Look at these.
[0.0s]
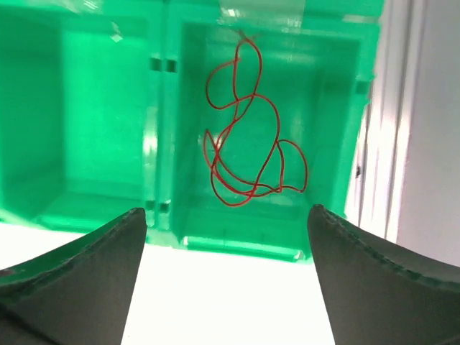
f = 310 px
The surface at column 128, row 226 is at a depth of 12.3cm.
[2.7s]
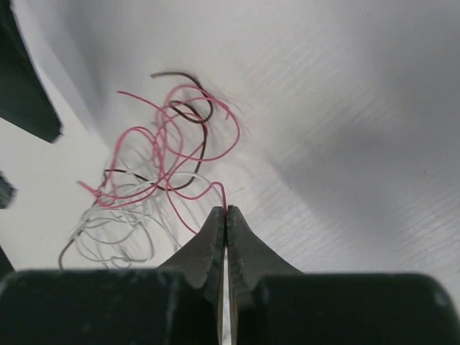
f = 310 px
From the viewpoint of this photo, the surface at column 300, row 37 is 16.7cm away.
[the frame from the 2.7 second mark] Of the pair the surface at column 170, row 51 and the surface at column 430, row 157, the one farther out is the surface at column 170, row 51.
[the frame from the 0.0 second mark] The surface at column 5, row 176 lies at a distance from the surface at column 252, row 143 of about 18.7cm.
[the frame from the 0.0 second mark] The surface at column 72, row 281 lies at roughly 7.9cm from the camera.
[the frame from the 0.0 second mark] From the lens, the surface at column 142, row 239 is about 14.3cm away.
